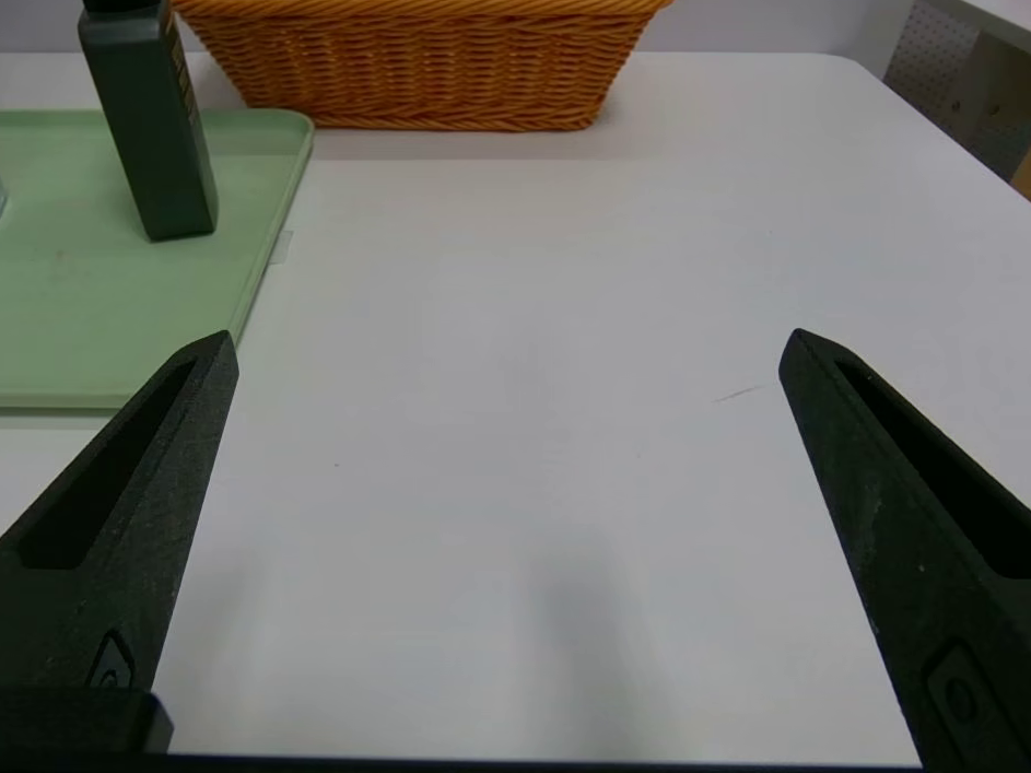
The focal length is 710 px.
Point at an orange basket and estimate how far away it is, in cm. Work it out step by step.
Position in the image: (432, 58)
Opposite edges: (214, 58), (625, 58)
Size in the image = 625 - 214 = 411 px
Real size ≈ 24.0 cm
Distance from the camera = focal length × real size / size in the image = 710 × 24.0 / 411 = 41.5 cm
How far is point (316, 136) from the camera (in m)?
0.44
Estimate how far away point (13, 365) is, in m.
0.28
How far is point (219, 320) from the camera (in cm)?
29.8
